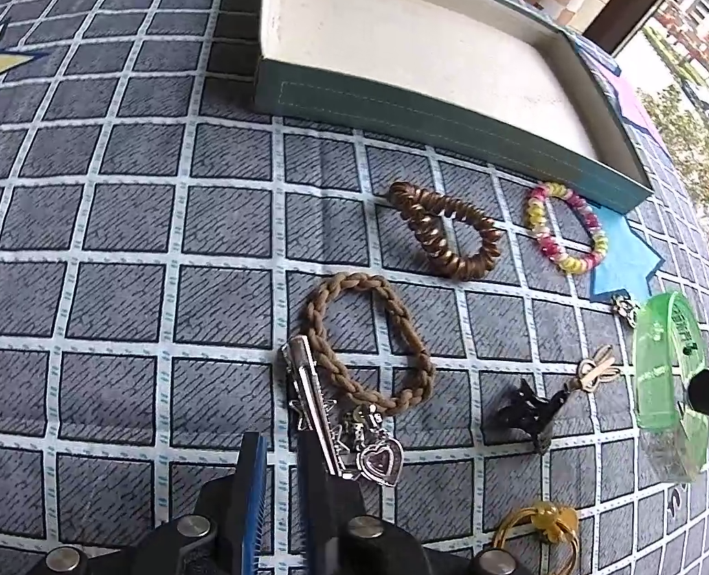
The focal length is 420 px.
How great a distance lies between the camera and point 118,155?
16.7cm

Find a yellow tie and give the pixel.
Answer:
(547, 525)

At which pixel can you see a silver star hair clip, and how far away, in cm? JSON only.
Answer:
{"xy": [311, 402], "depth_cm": 14.7}

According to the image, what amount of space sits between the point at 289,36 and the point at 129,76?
0.10 meters

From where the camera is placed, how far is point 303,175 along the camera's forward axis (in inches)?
7.53

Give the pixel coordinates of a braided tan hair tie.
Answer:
(368, 340)

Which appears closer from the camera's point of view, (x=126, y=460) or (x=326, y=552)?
(x=326, y=552)

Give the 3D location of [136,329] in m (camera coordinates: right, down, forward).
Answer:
(-0.080, 0.014, 0.141)

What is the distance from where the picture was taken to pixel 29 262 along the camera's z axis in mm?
136

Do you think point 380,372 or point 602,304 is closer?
point 380,372

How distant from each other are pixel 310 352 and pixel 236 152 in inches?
3.92

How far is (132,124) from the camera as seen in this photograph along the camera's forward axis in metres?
0.18

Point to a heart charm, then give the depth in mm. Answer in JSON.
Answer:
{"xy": [378, 460], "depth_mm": 151}

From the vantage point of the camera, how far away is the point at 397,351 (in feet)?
0.56

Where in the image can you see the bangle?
[664, 381]

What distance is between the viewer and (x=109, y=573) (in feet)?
0.18

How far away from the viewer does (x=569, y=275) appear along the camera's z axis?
0.757 feet

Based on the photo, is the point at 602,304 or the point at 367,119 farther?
the point at 602,304

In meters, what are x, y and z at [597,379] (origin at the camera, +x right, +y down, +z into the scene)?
(0.140, 0.046, 0.209)

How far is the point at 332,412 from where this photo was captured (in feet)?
0.50

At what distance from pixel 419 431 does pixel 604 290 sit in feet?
0.55

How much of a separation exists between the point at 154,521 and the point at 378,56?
28.1 centimetres
